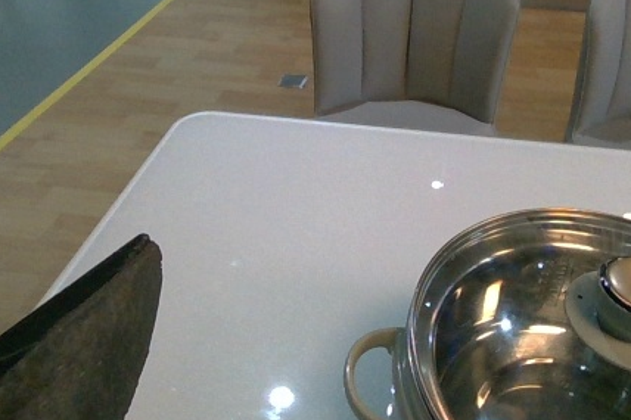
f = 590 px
**If this image were split down the middle into two tiles, which tile would lack the part of the pot at (510, 376), left or right?**
left

**Which side should I shove the lid knob at (628, 285) from, right or left, so it slides out of the frame across the more distant side edge?**
right

**For a narrow frame that holds only half the photo, right or left, which half should go in so the part of the pot at (510, 376) is included?**
right

